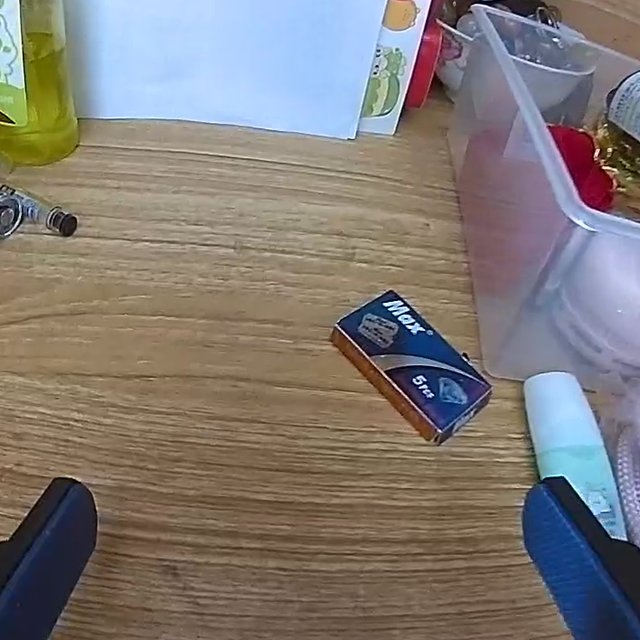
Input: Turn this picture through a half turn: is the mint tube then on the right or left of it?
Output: left
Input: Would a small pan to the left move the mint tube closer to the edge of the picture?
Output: yes
